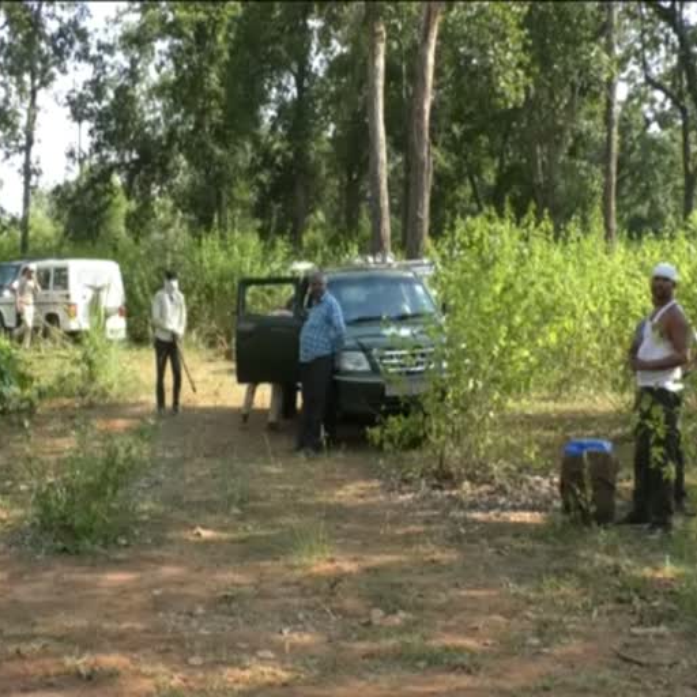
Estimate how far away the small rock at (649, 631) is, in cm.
514.5
